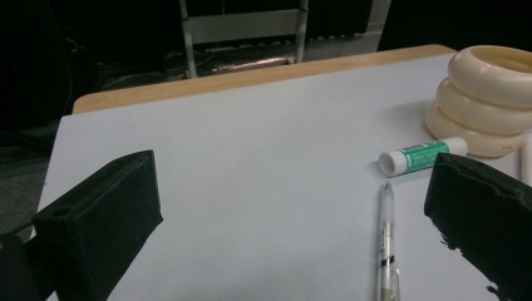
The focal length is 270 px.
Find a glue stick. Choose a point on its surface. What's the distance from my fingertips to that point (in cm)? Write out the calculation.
Where the fingertips would meet: pixel (290, 155), depth ≈ 11.2 cm
Glue stick: pixel (410, 159), depth ≈ 27.4 cm
Ahead = object depth − fingertip depth = 27.4 − 11.2 = 16.2 cm
Right of the fingertips ≈ 13.6 cm
Down from the fingertips ≈ 0.7 cm
Straight-line distance = √(ahead² + right² + down²) = √(16.2² + 13.6² + 0.7²) = 21.2 cm
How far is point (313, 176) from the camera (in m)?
0.280
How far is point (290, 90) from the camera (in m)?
0.421
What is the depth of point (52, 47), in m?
1.182
